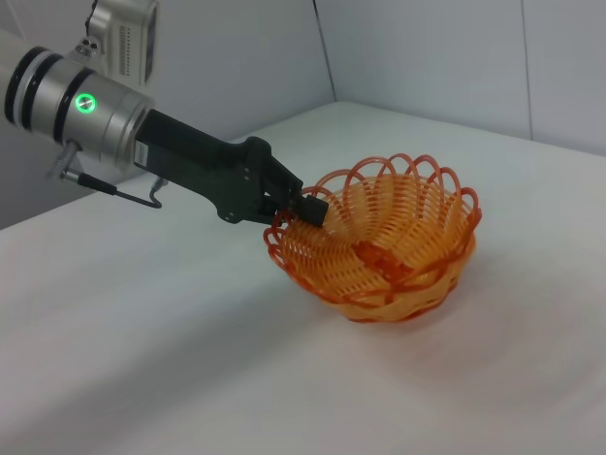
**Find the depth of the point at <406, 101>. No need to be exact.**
around 76 cm

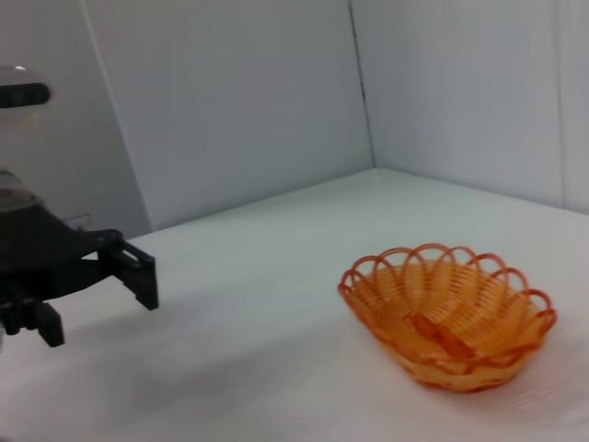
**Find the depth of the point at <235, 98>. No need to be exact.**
around 84 cm

